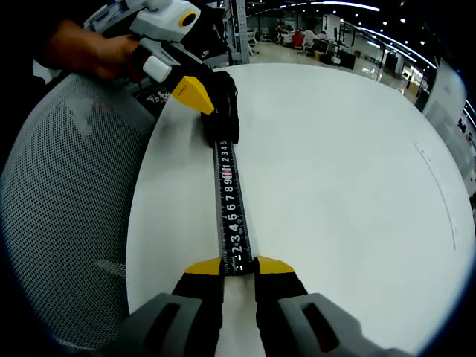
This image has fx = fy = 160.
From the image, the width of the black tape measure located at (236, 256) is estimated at 0.9 inches.
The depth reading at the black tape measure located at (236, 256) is 4.3 inches.
